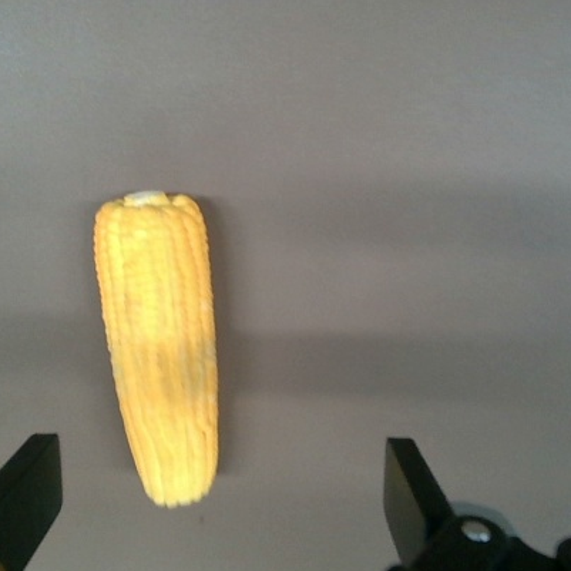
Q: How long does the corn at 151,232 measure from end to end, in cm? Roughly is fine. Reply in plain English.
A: 16 centimetres, roughly.
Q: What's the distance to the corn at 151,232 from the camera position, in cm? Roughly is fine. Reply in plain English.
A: It's 24 centimetres away.
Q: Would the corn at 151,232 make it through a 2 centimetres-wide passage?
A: no
